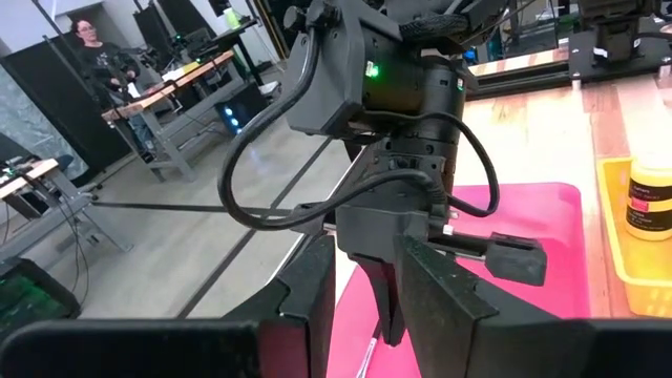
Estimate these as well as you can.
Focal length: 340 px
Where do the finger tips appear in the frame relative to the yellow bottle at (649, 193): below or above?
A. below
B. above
A
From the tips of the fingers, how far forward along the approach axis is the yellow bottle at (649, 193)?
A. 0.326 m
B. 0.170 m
B
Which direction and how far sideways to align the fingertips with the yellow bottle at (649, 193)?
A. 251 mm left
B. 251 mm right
B
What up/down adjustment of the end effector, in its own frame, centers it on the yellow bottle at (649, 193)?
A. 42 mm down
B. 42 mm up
A
